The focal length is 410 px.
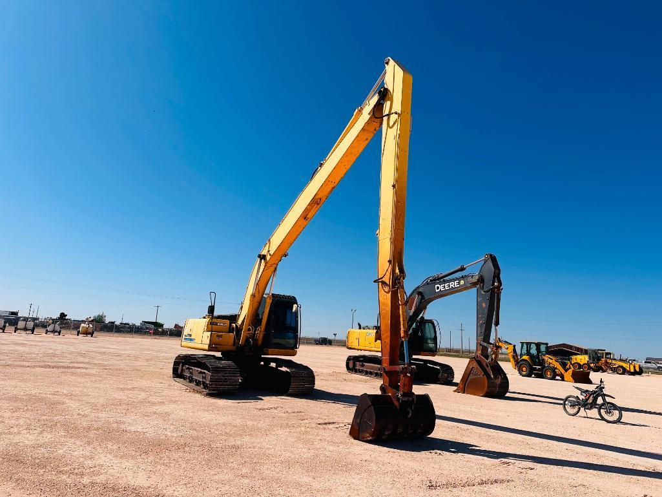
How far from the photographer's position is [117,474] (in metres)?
5.08

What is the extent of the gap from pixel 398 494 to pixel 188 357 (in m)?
11.0

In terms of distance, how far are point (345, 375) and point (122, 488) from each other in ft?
52.2

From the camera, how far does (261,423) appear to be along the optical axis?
8.33 meters

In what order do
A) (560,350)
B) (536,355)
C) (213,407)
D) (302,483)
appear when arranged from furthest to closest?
1. (560,350)
2. (536,355)
3. (213,407)
4. (302,483)

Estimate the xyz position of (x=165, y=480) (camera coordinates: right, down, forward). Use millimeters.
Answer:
(-1981, 2778, 4941)

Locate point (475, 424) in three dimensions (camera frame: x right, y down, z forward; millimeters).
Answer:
(3316, 4027, 9453)

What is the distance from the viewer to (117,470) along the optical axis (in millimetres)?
5191

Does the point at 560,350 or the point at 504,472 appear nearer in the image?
the point at 504,472

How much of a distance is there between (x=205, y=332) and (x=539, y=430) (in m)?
9.43

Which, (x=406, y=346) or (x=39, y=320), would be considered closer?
(x=406, y=346)

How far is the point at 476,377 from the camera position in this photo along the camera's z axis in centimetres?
1460

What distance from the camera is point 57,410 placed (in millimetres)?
8375

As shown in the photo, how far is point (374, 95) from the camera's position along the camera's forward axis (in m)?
8.68

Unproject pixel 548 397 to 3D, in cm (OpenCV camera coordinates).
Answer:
(822, 564, 1558)

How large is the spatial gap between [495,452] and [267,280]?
307 inches

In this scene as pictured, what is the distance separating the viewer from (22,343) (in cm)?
2720

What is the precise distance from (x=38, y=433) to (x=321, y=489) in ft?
16.1

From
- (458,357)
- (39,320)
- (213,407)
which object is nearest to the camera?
(213,407)

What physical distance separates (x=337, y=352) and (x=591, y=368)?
2607 centimetres

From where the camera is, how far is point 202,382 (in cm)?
1204

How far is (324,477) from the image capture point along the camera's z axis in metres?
5.33

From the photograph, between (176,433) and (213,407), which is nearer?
(176,433)
